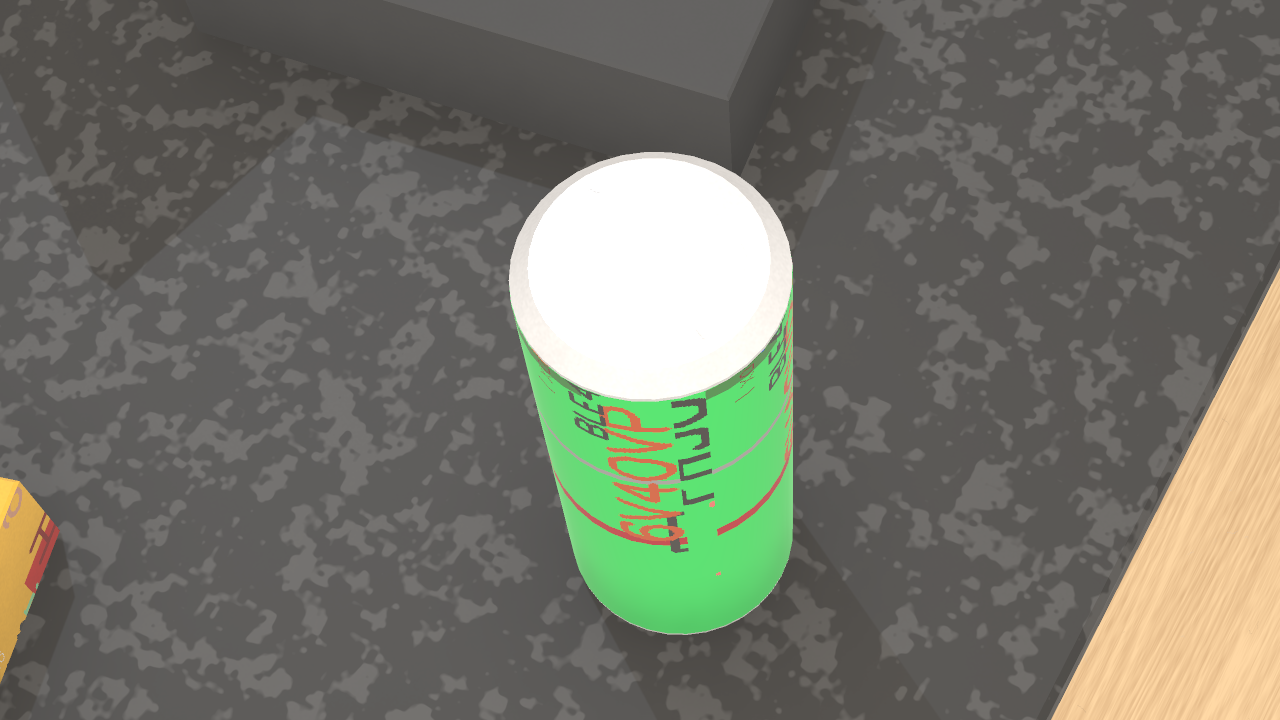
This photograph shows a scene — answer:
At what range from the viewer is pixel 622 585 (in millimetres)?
464

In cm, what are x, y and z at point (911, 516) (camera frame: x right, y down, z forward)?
(6.6, 3.8, 49.9)

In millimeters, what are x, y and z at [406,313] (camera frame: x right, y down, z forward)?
(-60, -12, 534)

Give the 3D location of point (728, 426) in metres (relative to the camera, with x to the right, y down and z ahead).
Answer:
(0.017, 0.013, 0.391)

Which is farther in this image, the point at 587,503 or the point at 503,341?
the point at 503,341

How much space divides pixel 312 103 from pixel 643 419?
22.2 cm

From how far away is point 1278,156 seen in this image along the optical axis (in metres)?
0.538

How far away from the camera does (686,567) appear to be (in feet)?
1.465

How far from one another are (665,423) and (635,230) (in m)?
0.036

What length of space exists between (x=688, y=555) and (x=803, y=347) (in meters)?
0.098

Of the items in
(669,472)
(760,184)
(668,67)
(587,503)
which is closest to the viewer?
(669,472)

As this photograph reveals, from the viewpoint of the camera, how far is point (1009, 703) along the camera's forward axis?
476 millimetres

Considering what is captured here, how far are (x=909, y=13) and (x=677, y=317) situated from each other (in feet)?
0.723

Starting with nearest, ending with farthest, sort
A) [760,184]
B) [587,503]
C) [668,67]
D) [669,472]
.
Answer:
1. [669,472]
2. [587,503]
3. [668,67]
4. [760,184]

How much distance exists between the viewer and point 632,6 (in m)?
0.519

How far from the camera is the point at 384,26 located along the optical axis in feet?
1.762

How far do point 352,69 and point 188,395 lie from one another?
103mm

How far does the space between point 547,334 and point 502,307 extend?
0.157m

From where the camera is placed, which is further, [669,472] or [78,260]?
[78,260]

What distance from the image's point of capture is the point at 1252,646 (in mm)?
1227

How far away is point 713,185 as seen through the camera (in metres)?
0.388

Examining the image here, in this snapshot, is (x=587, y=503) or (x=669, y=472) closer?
(x=669, y=472)

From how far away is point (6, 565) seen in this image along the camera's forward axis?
0.486m
